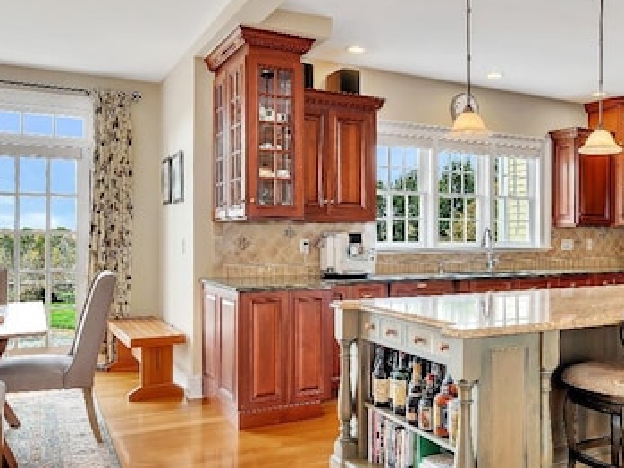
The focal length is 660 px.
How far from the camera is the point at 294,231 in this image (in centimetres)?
544

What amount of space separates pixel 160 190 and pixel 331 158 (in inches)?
74.1

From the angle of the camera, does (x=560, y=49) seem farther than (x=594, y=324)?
Yes

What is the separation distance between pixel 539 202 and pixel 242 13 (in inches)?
160

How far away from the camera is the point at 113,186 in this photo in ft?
19.8

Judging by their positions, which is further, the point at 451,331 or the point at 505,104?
the point at 505,104

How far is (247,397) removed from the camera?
4.33 m

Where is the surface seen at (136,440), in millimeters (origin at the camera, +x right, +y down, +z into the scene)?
(-1007, 1208, 4117)

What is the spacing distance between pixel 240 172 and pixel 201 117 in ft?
2.46

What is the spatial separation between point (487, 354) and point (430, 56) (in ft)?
11.3

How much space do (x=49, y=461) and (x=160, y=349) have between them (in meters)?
1.43

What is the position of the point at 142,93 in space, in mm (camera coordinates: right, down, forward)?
(-1516, -1280, 6272)

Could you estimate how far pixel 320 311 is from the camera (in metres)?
4.61

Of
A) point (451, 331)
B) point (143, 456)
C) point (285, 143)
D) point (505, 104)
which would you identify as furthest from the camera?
point (505, 104)

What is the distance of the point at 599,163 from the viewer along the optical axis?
21.9 feet

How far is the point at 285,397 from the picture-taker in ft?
14.6

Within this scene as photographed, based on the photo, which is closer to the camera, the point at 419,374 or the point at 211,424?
the point at 419,374

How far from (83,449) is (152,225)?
105 inches

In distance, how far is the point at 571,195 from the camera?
6604 mm

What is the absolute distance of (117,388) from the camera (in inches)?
214

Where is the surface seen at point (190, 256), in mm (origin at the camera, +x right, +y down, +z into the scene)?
(-883, 162, 5121)

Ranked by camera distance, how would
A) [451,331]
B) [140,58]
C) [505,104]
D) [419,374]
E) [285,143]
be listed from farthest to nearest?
[505,104], [140,58], [285,143], [419,374], [451,331]

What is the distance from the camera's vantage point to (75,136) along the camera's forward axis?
6.20 meters
